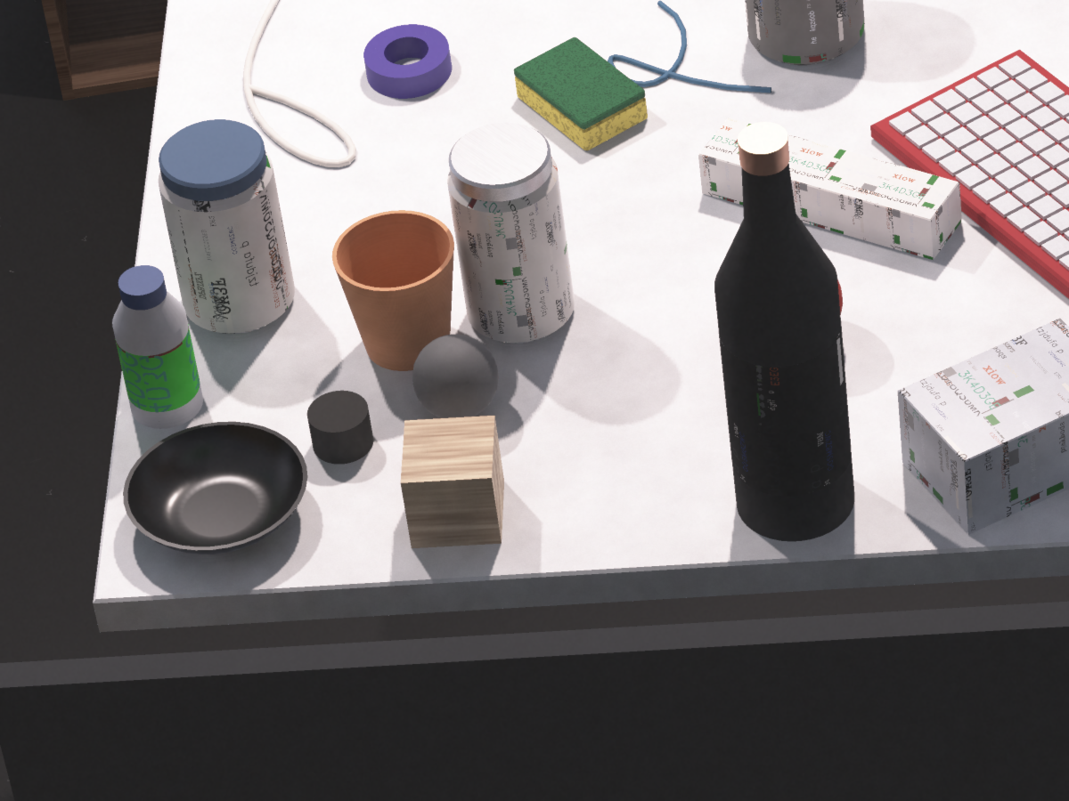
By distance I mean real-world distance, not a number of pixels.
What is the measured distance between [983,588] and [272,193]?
0.970m

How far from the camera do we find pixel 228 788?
280.1cm

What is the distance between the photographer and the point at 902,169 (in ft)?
10.592

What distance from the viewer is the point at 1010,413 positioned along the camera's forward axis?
9.838 ft

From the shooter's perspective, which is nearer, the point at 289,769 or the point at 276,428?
the point at 289,769

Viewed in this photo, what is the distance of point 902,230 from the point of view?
3207 millimetres

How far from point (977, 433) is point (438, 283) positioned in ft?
1.259

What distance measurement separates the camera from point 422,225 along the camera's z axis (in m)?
3.177

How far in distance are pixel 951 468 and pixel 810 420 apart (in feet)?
0.335

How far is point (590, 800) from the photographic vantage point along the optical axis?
9.193 ft

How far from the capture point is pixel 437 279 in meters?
3.132

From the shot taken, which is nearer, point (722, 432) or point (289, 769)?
point (289, 769)

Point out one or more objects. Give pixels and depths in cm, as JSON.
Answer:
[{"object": "bottle", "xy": [156, 351], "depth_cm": 312.0}]

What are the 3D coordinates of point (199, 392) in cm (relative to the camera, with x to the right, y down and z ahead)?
(-22.3, -0.5, 317.1)

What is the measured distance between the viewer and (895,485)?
3055mm

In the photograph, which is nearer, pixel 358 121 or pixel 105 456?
pixel 358 121

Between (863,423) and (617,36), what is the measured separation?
0.454 m

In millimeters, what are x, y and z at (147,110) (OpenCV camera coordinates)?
(-365, -274, 4501)
